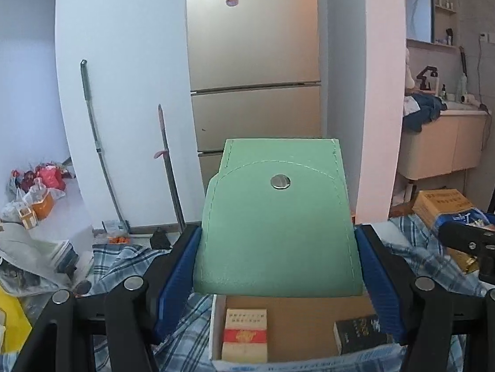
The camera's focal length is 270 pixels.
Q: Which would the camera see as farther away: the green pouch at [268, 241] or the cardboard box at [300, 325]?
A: The cardboard box sits farther back.
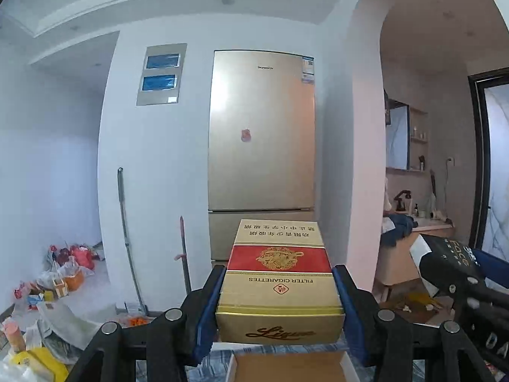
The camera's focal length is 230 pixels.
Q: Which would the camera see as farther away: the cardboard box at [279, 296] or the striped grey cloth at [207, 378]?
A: The striped grey cloth sits farther back.
